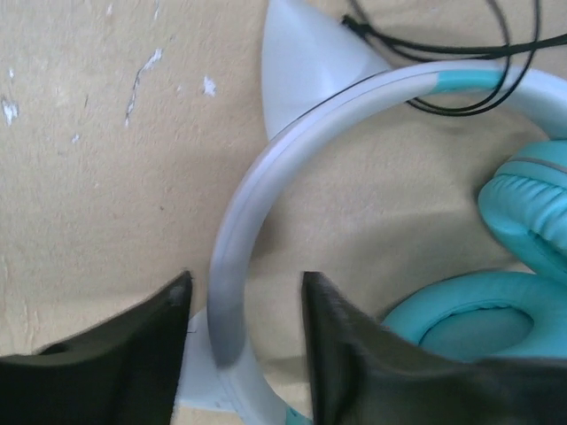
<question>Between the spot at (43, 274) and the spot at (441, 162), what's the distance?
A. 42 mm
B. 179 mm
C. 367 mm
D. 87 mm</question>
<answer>B</answer>
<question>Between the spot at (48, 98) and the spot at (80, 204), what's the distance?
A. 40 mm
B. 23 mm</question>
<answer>A</answer>
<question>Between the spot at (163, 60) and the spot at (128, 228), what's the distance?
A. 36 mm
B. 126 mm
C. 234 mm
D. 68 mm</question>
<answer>D</answer>
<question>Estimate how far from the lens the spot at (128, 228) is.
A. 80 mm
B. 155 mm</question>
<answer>B</answer>
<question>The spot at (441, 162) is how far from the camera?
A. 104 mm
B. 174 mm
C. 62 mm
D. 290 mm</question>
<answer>B</answer>
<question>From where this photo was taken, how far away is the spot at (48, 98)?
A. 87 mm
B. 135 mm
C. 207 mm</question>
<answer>B</answer>
